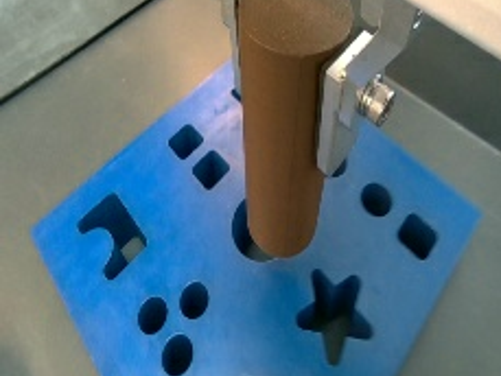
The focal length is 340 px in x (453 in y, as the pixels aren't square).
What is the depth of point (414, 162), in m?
0.258
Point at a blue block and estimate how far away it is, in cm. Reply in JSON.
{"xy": [184, 331], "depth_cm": 20.5}
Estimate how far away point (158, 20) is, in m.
0.442
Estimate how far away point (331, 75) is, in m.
0.102
